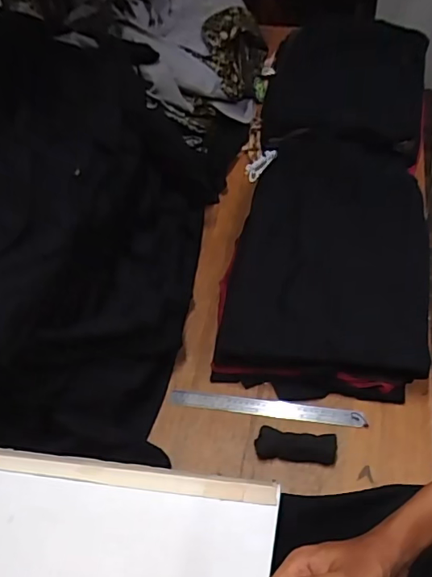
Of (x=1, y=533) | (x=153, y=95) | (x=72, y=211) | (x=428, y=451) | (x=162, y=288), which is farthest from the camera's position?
(x=153, y=95)

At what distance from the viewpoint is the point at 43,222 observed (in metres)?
0.746

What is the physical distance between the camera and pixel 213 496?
0.563m

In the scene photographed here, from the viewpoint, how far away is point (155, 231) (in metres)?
0.940

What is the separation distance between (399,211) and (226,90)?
0.466m

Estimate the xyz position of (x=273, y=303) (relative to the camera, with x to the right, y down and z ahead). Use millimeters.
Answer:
(102, 30, 848)

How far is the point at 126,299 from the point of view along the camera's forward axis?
80.9 centimetres

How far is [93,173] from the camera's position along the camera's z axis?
2.794 ft

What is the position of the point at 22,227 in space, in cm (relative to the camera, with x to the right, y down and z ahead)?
(-23.6, -6.7, 70.9)

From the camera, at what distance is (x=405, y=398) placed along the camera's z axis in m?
0.776

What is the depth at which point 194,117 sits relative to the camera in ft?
3.741

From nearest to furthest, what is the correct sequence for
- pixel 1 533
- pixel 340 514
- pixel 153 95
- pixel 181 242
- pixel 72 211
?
pixel 1 533 → pixel 340 514 → pixel 72 211 → pixel 181 242 → pixel 153 95

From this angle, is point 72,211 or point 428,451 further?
point 72,211

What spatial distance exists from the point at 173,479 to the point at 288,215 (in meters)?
0.607

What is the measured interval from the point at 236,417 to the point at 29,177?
1.489 feet

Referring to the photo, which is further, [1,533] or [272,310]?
[272,310]

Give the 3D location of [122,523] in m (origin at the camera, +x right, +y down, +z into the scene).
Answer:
(-0.107, 0.269, 0.549)

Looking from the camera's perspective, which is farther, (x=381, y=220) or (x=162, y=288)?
(x=381, y=220)

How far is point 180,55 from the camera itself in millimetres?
1166

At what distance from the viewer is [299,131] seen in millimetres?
1165

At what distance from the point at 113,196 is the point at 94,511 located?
19.65 inches

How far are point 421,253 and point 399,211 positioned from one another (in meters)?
0.117

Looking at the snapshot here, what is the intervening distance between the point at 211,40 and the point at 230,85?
0.093m
